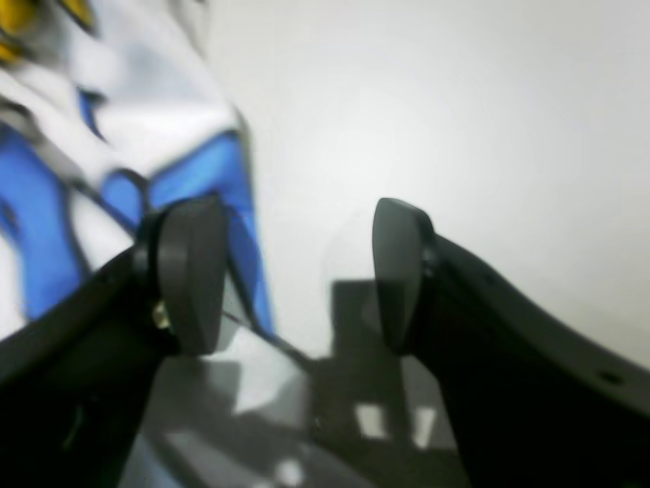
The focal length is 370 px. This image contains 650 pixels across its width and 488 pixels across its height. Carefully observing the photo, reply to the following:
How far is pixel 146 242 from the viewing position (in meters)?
0.080

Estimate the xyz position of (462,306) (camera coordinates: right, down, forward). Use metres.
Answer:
(0.026, 0.012, 0.071)

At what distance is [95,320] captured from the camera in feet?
0.215

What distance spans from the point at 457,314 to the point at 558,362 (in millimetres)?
21

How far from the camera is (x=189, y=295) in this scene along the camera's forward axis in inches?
3.22

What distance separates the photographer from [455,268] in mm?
78

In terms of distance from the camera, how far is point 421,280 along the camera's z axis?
8.1 centimetres

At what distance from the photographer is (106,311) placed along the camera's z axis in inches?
2.69

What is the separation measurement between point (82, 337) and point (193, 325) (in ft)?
0.086

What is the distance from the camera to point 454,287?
7.5 centimetres

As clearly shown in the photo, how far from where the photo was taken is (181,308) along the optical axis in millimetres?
82

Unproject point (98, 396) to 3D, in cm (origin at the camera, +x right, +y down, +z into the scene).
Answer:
(-4.1, 2.8, 6.6)

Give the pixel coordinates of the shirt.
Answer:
(107, 135)
